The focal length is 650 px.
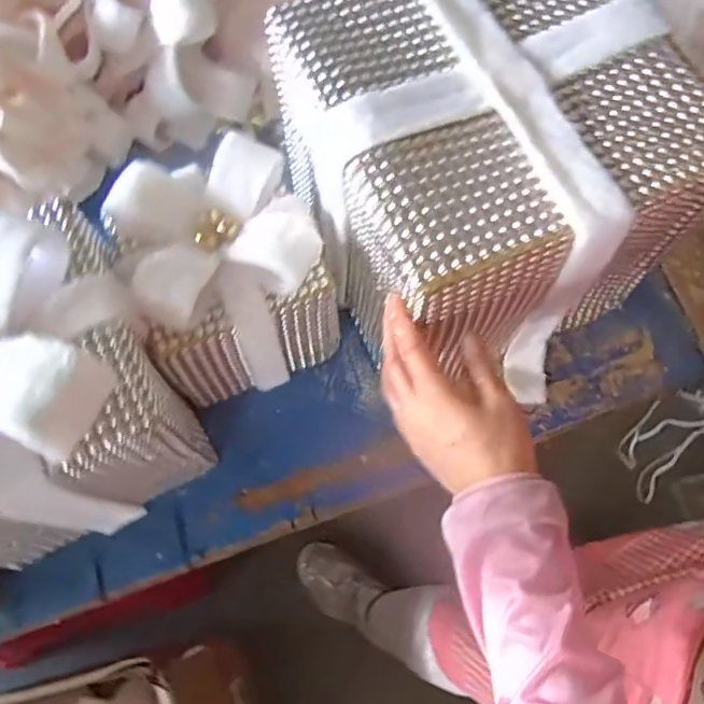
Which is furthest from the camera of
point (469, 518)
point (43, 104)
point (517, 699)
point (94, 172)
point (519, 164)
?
point (94, 172)

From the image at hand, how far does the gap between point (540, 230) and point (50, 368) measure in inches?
12.64

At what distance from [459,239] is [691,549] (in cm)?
49.8

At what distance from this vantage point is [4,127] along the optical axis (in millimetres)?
632

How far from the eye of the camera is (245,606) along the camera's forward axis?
4.254 feet

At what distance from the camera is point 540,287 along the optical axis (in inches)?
18.42

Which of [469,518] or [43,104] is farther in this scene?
[43,104]

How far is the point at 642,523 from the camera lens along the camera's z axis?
55.53 inches

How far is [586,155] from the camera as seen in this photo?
0.433 metres

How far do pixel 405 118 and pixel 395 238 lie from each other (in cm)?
8.9

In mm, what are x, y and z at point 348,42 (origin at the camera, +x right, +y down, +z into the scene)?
(-3, -226, 471)

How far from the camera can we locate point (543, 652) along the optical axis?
13.68 inches

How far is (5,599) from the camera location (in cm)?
59.5

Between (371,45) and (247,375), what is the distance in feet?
1.031

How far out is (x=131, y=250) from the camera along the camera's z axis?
0.544m

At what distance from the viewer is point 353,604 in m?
1.195

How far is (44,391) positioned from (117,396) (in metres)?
0.060

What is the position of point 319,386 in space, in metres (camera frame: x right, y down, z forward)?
(-0.033, 0.035, 0.651)

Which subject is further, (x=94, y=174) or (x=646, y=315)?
(x=94, y=174)

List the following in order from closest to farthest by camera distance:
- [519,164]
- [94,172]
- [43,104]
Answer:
[519,164] < [43,104] < [94,172]

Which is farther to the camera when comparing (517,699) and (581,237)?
(581,237)

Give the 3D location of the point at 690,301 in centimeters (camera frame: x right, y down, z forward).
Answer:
(35.6, -5.3, 68.0)

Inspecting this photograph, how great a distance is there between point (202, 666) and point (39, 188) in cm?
63.8
